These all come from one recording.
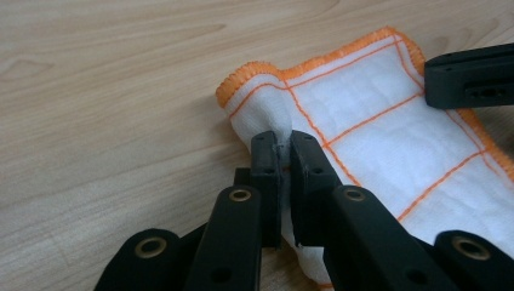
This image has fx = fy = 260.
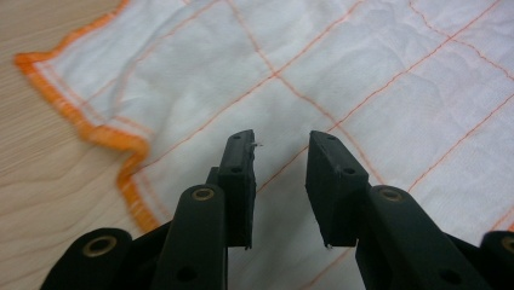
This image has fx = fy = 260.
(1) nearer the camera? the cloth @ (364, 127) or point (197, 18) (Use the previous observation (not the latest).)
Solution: the cloth @ (364, 127)
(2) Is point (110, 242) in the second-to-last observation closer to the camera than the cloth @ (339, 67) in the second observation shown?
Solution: yes
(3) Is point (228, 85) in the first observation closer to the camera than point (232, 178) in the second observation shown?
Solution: no
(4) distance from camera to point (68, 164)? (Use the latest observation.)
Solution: around 12.5 cm
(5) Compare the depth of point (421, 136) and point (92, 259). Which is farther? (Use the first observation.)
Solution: point (421, 136)
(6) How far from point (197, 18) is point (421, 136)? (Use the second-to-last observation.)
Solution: around 14.1 cm
